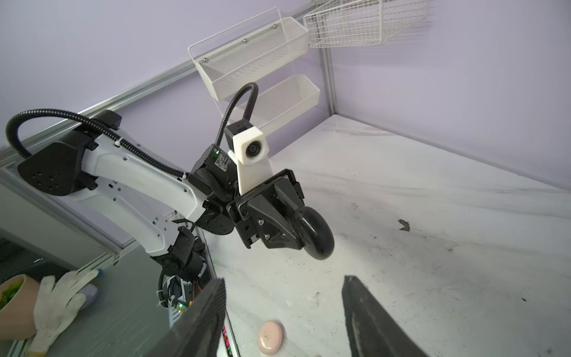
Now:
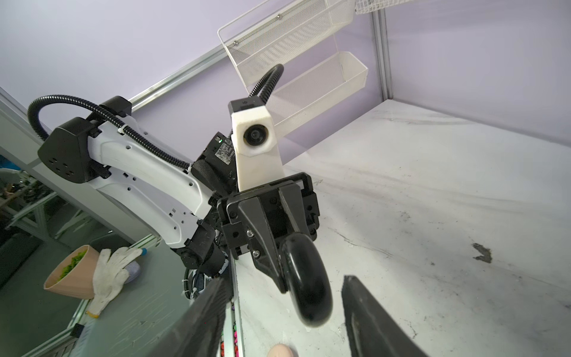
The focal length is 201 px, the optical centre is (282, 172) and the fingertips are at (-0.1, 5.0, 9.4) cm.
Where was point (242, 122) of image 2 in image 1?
[245, 141]
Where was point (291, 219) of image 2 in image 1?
[289, 203]
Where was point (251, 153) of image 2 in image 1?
[250, 163]
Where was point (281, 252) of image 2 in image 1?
[294, 221]
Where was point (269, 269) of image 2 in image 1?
[283, 241]
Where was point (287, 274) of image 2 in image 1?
[303, 232]
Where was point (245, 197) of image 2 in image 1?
[250, 197]
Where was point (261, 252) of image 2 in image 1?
[272, 233]
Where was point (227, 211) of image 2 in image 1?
[238, 211]
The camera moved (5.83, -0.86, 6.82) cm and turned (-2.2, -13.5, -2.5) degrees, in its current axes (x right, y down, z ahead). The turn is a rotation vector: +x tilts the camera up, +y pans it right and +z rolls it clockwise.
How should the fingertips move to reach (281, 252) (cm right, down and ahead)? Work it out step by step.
Match in image 1: (294, 221)
Lens distortion: small
Without the rotation = (294, 221) rotated by (2.2, 13.5, 2.5) degrees = (341, 216)
Disparity in x = 341 - 281 = 60 px
Pixels from centre = 341 - 282 = 59 px
Depth = (focal length * move right - pixels from centre * move ahead) / disparity = (201 * 5.83 - 59 * 6.82) / 60 = (1171.83 - 402.38) / 60 = 769.45 / 60 = 12.8 cm
Right of the camera ≈ -0.1 cm
Down from the camera ≈ 4.8 cm
Offset = (right, down, depth) - fingertips = (-0.1, 4.8, 12.8) - (-0.1, 5.0, 9.4) = (0.0, -0.2, 3.4) cm
If I closed now, would that point be between the fingertips? no
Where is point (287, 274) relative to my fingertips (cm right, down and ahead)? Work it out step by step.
Match in image 1: (303, 232)
Lens distortion: small
Without the rotation = (303, 232) rotated by (2.2, 13.5, 2.5) degrees = (350, 229)
Disparity in x = 350 - 287 = 63 px
Pixels from centre = 350 - 282 = 68 px
Depth = (focal length * move right - pixels from centre * move ahead) / disparity = (201 * 5.83 - 68 * 6.82) / 63 = (1171.83 - 463.76) / 63 = 708.07 / 63 = 11.2 cm
Right of the camera ≈ 0.3 cm
Down from the camera ≈ 5.3 cm
Offset = (right, down, depth) - fingertips = (0.3, 5.3, 11.2) - (-0.1, 5.0, 9.4) = (0.4, 0.3, 1.8) cm
If I closed now, would that point be between the fingertips? maybe
